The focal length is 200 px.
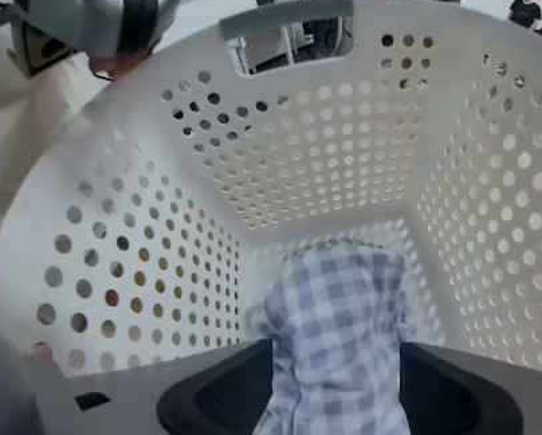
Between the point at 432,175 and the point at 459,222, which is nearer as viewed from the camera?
the point at 459,222

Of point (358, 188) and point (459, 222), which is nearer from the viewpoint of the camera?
point (459, 222)

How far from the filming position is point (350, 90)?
5.18 inches

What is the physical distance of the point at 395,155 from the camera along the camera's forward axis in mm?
166

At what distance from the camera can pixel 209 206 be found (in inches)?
8.22

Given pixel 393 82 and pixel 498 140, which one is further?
pixel 393 82

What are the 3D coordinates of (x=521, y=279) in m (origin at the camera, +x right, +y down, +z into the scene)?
(0.142, 0.033, 0.056)

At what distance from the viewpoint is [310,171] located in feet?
0.618

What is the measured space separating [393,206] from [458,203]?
0.308 feet

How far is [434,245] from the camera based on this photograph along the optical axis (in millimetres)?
161

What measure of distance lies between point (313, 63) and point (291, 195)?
0.397 feet

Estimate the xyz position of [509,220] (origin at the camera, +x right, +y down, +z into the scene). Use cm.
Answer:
(13.9, -0.3, 6.8)

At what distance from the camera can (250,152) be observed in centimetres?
17.6

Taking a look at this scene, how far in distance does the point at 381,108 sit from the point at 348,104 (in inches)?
1.10

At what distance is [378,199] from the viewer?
0.210 metres

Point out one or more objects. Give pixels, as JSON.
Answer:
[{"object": "checked cloth", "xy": [338, 355]}]

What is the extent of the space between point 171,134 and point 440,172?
0.233m

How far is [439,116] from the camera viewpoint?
0.123 m
